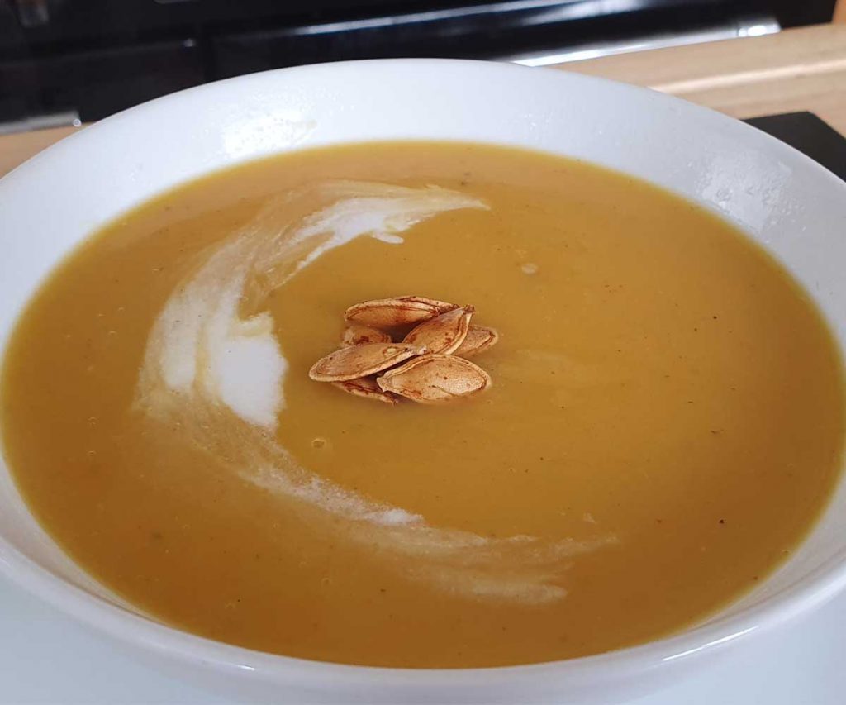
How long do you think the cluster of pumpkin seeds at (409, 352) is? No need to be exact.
4cm.

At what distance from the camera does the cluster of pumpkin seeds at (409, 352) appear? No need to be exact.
28cm.

